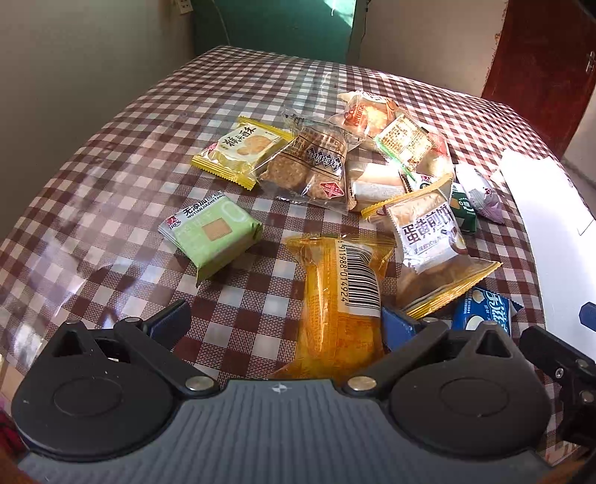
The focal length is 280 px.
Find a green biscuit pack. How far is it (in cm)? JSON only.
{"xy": [211, 232], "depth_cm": 16.3}
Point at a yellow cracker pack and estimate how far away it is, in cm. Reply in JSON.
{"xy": [242, 149], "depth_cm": 21.5}
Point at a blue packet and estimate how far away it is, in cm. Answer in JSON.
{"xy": [484, 309], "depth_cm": 12.6}
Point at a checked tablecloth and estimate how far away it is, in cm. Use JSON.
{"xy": [123, 178], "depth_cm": 23.1}
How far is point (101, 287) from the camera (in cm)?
15.6
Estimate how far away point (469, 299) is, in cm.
13.1
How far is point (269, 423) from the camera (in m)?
0.048
